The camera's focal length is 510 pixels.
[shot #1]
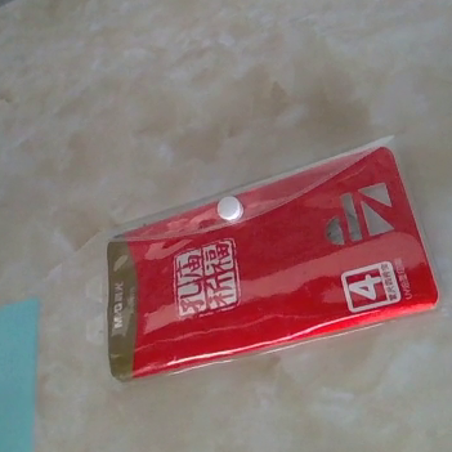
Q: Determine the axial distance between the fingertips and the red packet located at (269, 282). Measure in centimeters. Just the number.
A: 12.7
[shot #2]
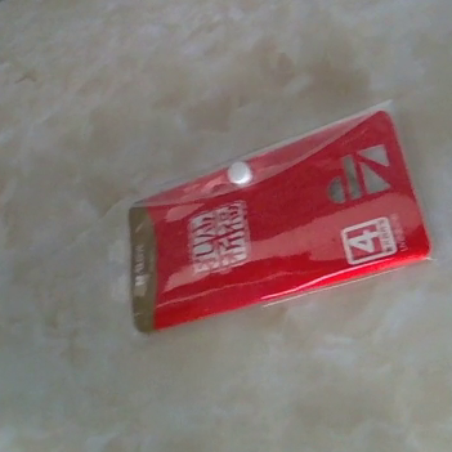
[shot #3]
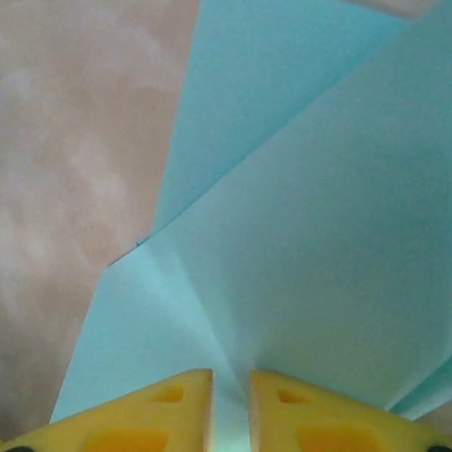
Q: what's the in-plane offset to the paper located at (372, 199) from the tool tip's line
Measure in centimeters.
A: 1.9 to the right, then 4.2 up
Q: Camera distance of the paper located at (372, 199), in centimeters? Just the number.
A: 7.1
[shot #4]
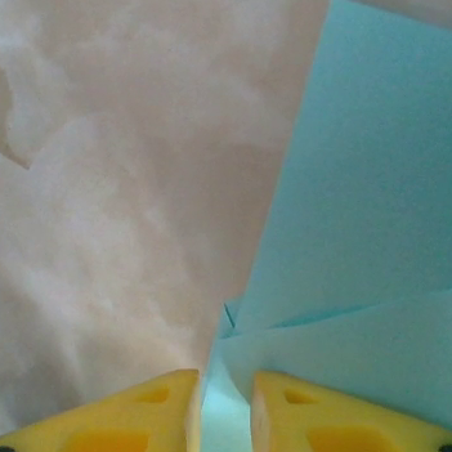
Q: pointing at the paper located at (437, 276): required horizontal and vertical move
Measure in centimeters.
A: 2.6 to the right, then 3.5 up
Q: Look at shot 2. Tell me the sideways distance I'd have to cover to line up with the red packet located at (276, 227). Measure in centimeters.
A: 2.3 to the right
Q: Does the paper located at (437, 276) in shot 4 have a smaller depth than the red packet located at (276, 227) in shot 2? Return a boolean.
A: true
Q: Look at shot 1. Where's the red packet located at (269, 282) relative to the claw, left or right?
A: right
